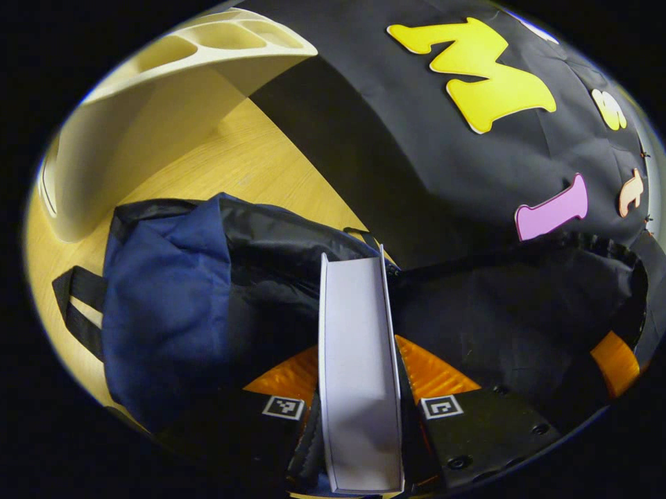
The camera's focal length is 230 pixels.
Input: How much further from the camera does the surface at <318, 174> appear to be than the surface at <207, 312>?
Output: About 0.306 m
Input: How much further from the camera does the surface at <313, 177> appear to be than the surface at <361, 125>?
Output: About 0.073 m
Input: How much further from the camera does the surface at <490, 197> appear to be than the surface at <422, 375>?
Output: About 0.291 m
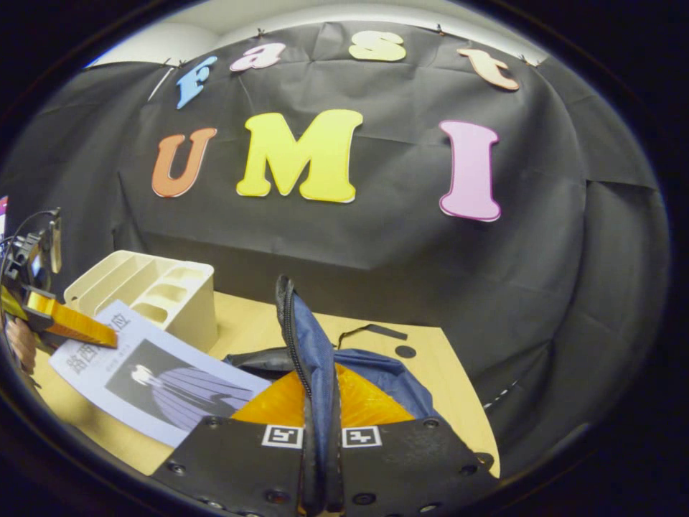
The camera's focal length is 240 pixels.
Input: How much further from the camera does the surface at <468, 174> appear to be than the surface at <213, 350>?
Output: About 0.073 m
